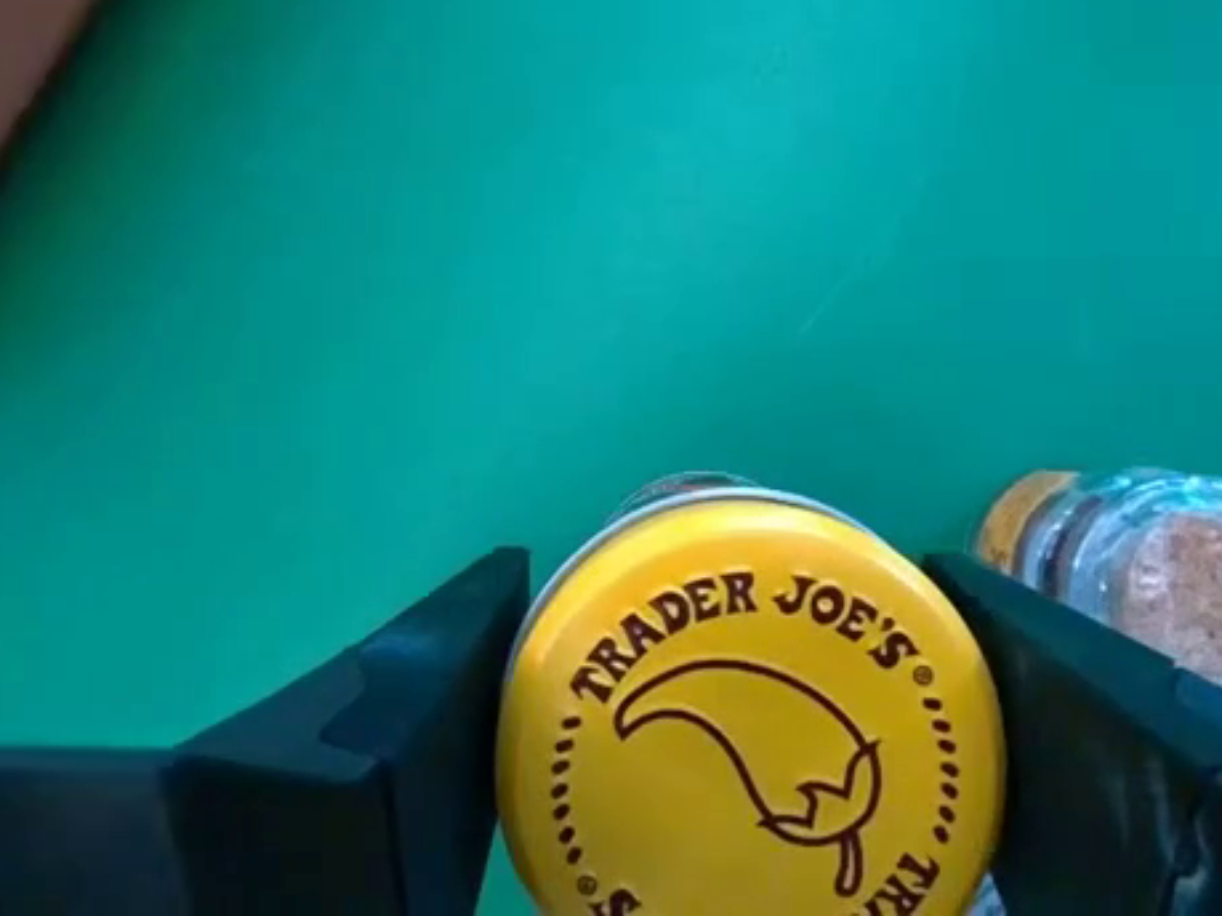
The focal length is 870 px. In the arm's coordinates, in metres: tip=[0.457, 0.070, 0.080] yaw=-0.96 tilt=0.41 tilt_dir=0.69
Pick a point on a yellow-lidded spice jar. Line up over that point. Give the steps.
Yellow-lidded spice jar: pixel (741, 754)
Spot straight below the gripper: (707, 596)
Offset right in the image ≈ 0.001 m
Offset up in the image ≈ -0.012 m
Image right, in the arm's axes = (cos(yaw), sin(yaw)) = (cos(-0.96), sin(-0.96)) = (0.574, -0.819)
Image up, in the arm's axes = (-sin(yaw), cos(yaw)) = (0.819, 0.574)
Move = offset right × image right + offset up × image up = 0.001 × (0.574, -0.819) + (-0.012) × (0.819, 0.574) = (-0.009, -0.008) m
Target = tip + move = (0.457, 0.070) + (-0.009, -0.008) = (0.448, 0.062) m
Length of the move = √((-0.009)² + (-0.008)²) = 0.012 m
Lined up before the move (within 0.02 m)? 0.012 < 0.02, so yes
